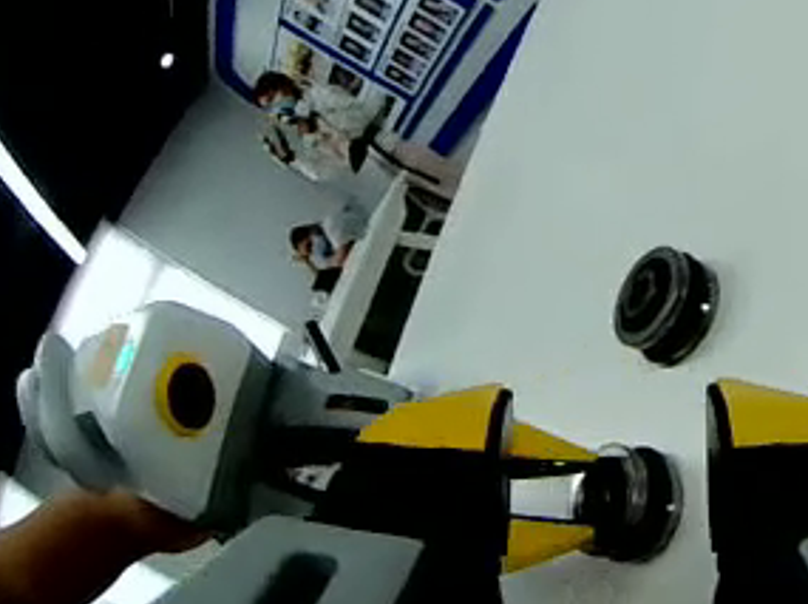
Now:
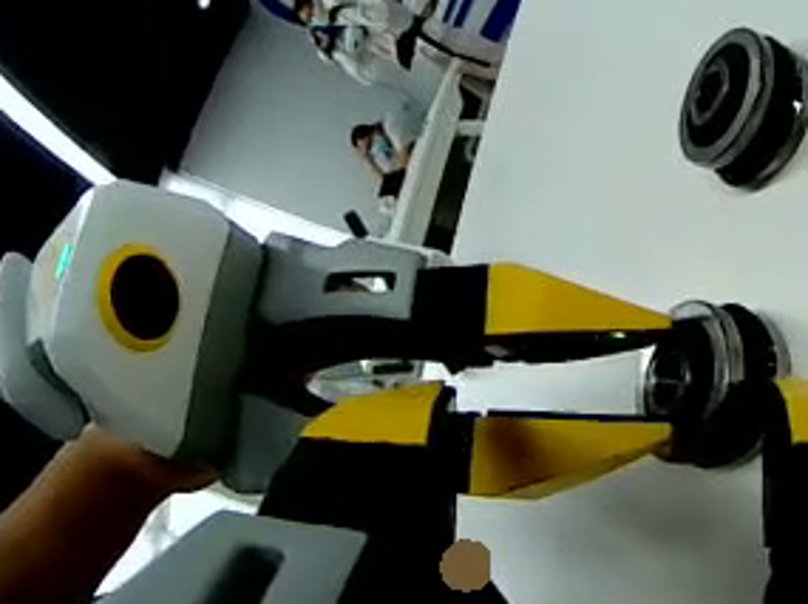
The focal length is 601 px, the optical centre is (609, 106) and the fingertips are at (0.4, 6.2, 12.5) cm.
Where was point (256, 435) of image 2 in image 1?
[268, 512]
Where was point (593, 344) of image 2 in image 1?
[539, 468]
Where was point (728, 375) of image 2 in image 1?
[636, 498]
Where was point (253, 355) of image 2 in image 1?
[259, 446]
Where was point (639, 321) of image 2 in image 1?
[574, 455]
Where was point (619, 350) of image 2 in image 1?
[557, 474]
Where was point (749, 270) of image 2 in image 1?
[659, 425]
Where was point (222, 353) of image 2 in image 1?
[238, 443]
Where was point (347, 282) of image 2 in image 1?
[344, 402]
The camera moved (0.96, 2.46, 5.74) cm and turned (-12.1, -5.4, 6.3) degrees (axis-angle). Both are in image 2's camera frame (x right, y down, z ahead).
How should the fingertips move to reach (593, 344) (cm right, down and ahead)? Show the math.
In image 1: (539, 468)
Lens distortion: too large to triangulate
Depth by eye ≈ 14.2 cm
Right of the camera ≈ -0.4 cm
Down from the camera ≈ 6.0 cm
Offset = (right, down, depth) − fingertips = (-0.4, 6.0, 14.2) − (0.4, 6.2, 12.5) = (-0.8, -0.2, 1.7) cm
Is that point where the fingertips would close? no
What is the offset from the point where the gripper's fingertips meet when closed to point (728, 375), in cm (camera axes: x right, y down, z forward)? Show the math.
In image 1: (636, 498)
Lens distortion: too large to triangulate
Depth by eye ≈ 12.0 cm
Right of the camera ≈ 2.6 cm
Down from the camera ≈ 5.9 cm
Offset = (right, down, depth) − fingertips = (2.6, 5.9, 12.0) − (0.4, 6.2, 12.5) = (2.2, -0.3, -0.5) cm
Is that point where the fingertips would close? maybe
